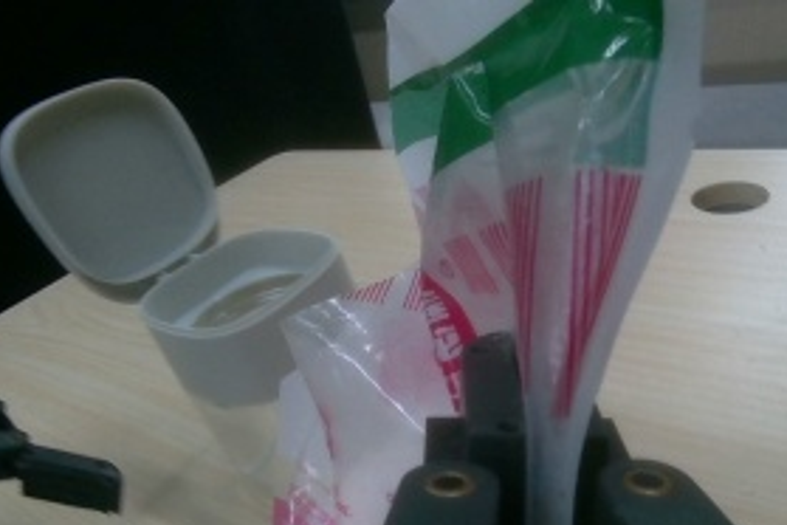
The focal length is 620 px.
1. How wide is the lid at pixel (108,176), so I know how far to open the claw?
3.0 inches
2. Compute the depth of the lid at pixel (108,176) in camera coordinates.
9.8 inches
